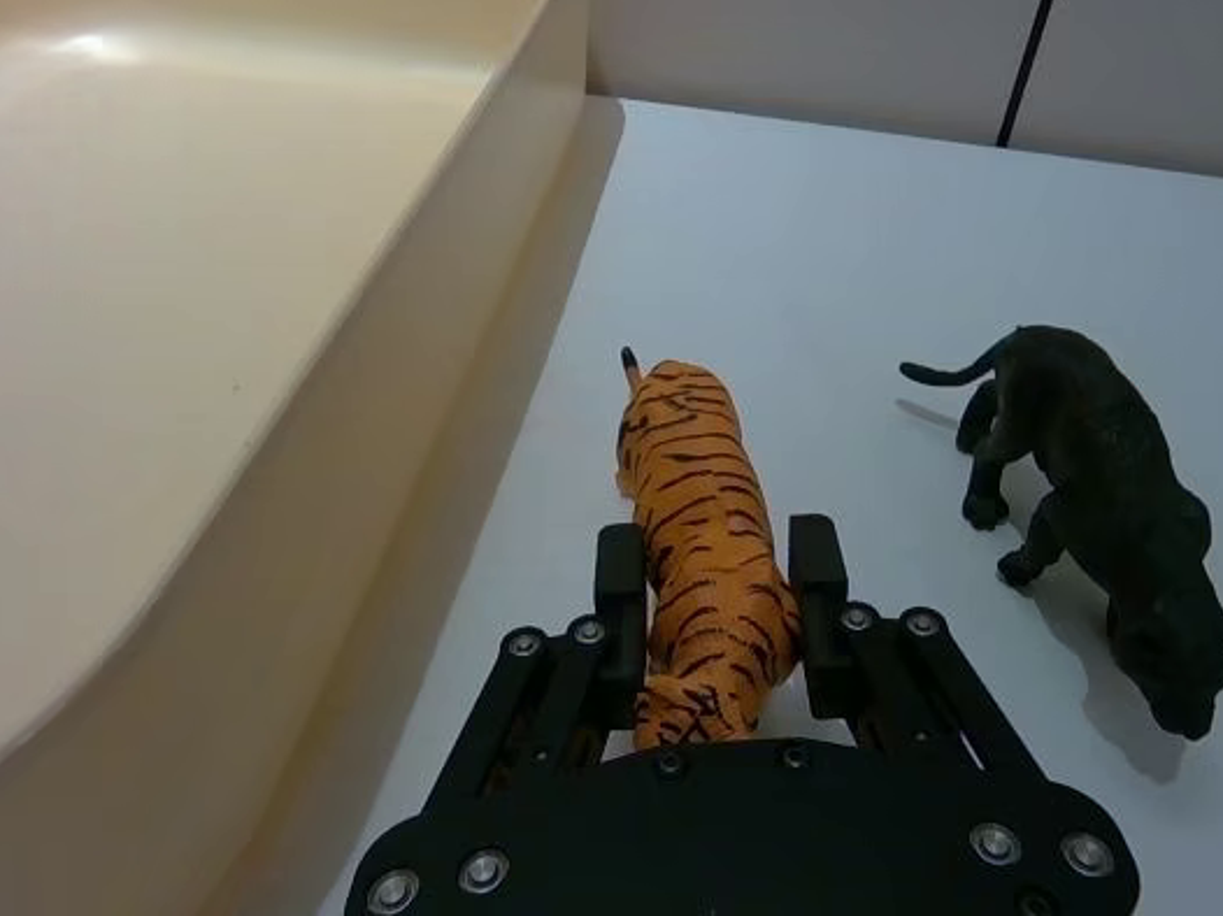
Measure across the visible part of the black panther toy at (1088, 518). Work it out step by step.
Real span ≈ 8.8 cm
Endpoints: (993, 346), (1206, 733)
Span in the image = √((1206 - 993)² + (733 - 346)²) = 442 px
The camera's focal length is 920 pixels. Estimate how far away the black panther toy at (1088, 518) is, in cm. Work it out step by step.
Depth = focal length × real span / span in the image = 920 × 8.8 / 442 = 18.3 cm
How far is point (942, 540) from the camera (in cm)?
23.3
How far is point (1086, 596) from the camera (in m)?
0.225
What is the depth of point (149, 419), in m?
0.239
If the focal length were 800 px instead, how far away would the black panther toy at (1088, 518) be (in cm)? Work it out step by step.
Depth = focal length × real span / span in the image = 800 × 8.8 / 442 = 15.9 cm
